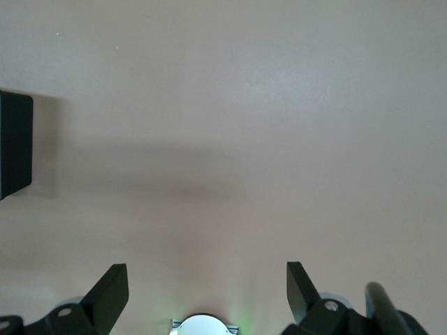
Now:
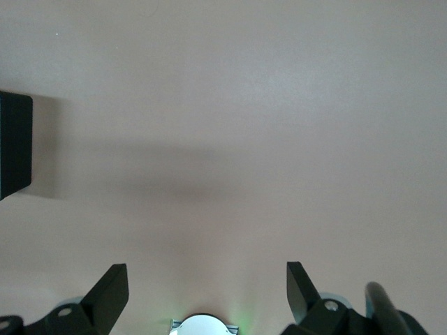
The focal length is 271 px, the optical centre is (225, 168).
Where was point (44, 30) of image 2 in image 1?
[44, 30]
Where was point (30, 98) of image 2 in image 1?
[30, 97]
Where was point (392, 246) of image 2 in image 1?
[392, 246]
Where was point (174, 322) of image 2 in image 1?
[174, 322]
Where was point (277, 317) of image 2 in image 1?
[277, 317]
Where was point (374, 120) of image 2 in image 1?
[374, 120]
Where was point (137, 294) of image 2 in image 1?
[138, 294]
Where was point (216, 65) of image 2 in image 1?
[216, 65]
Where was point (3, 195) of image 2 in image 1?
[3, 195]
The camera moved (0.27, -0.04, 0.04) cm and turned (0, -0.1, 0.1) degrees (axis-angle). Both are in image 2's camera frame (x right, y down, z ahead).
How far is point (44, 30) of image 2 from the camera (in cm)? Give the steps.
In image 1: (44, 30)
Lens distortion: small
Corrected for the turn = (44, 30) rotated by (0, 0.1, -0.1) degrees = (44, 30)
Shift in x = 44 - 44 = 0 px, too small to triangulate
Depth ≈ 59.9 cm
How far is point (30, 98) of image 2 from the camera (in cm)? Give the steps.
In image 1: (30, 97)
Lens distortion: small
Corrected for the turn = (30, 97) rotated by (0, 0.1, -0.1) degrees = (31, 97)
Shift in x = 31 - 30 = 1 px, too small to triangulate
Depth ≈ 62.0 cm
